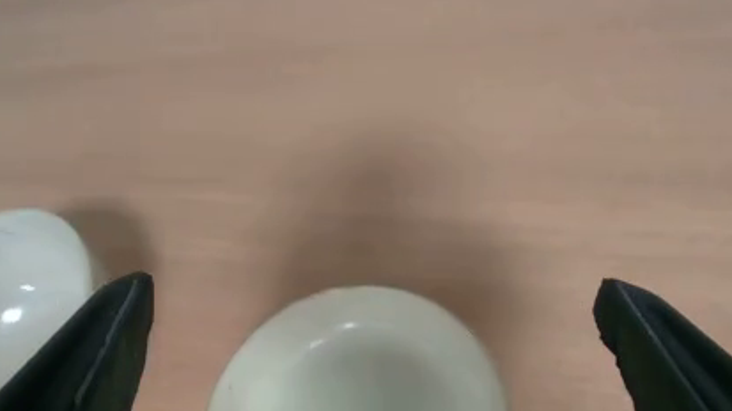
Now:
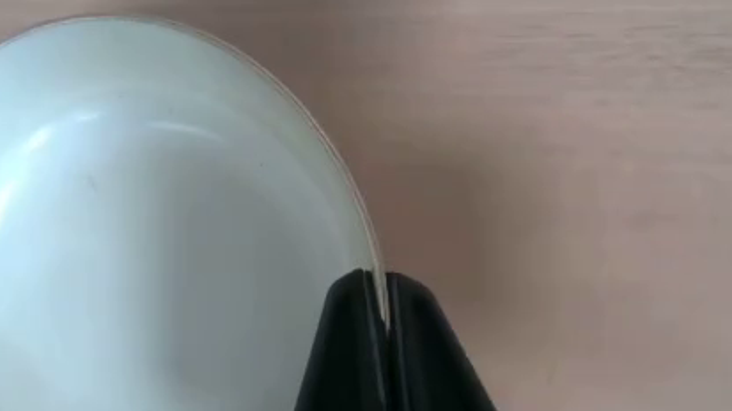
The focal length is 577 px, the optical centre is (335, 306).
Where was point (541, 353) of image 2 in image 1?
out of view
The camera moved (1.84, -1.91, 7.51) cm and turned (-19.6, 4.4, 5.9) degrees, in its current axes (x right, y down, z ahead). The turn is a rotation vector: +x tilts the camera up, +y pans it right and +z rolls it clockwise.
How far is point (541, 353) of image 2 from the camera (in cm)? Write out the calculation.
Same point in image 1: out of view, so can't triangulate
Estimated depth ≈ 20.8 cm
